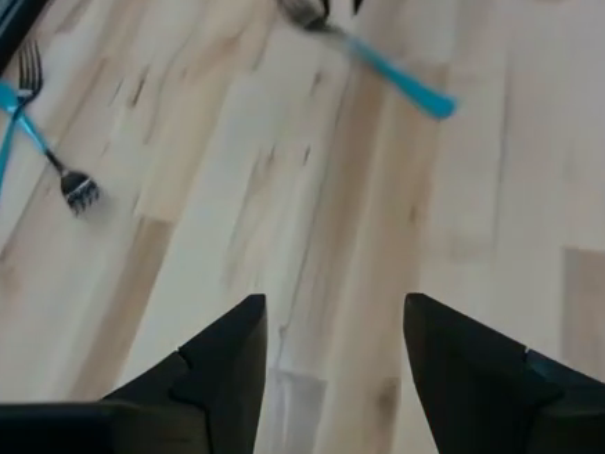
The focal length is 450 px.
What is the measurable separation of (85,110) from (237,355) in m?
0.385

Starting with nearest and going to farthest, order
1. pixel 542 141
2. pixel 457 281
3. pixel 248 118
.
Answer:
1. pixel 457 281
2. pixel 542 141
3. pixel 248 118

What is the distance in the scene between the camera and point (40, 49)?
0.430 meters

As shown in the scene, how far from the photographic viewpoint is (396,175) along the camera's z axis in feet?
1.076

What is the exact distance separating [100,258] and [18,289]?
0.212ft

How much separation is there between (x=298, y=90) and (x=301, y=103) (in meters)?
0.013

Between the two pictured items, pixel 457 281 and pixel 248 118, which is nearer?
pixel 457 281

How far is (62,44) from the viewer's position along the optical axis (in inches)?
16.87

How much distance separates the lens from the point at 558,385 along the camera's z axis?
0.207 feet

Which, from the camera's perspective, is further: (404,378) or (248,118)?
(248,118)

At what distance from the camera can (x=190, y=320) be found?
0.984ft

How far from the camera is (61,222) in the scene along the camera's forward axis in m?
0.344

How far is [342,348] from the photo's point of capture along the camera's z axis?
28.1 centimetres

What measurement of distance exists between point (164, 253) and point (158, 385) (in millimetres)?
273

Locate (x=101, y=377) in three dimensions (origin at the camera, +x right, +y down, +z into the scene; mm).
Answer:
(-133, 99, 290)

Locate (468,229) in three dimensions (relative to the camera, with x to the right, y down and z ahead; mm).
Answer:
(112, 1, 305)

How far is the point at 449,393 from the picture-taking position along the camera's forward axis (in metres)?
0.082

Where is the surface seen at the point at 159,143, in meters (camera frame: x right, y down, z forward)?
(-0.117, -0.068, 0.366)

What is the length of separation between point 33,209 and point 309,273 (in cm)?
22.9

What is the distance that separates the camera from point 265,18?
0.412 meters

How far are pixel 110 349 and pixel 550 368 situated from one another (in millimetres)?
290

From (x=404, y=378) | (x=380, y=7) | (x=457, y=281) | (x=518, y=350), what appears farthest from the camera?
(x=380, y=7)
